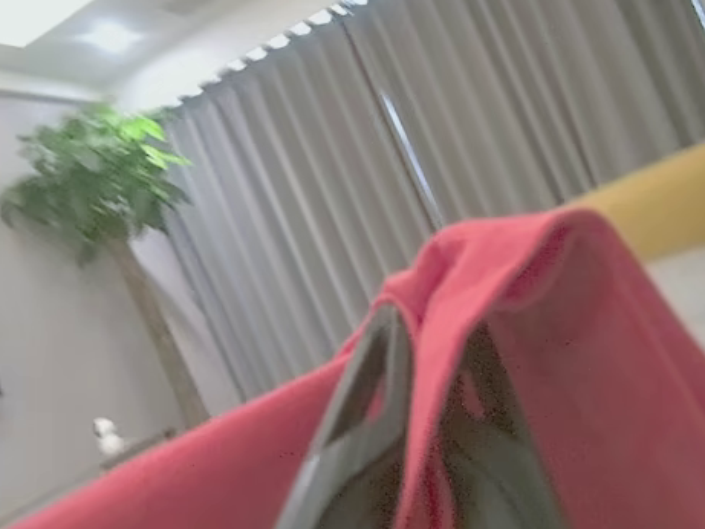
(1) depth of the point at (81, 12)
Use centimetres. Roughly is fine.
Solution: The point at (81, 12) sits about 364 centimetres away.
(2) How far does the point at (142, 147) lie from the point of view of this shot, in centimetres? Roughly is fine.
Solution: Somewhere near 357 centimetres.
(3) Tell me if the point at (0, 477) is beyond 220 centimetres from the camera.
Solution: Yes
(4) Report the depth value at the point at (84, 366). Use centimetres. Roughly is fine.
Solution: I'd say 337 centimetres.
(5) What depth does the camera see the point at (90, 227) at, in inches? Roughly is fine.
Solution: 137 inches from the camera.
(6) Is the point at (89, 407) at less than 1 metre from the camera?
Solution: No
